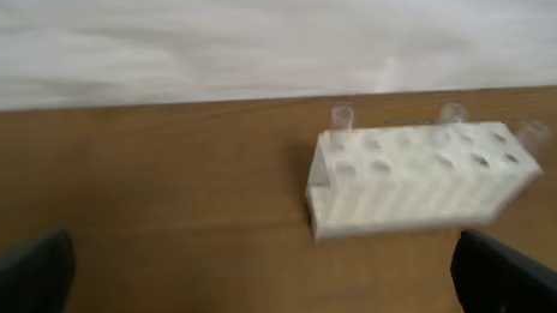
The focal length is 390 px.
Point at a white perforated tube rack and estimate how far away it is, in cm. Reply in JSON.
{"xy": [425, 175], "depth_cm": 33.1}
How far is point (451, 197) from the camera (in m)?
0.360
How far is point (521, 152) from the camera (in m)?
0.340
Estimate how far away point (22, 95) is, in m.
0.448
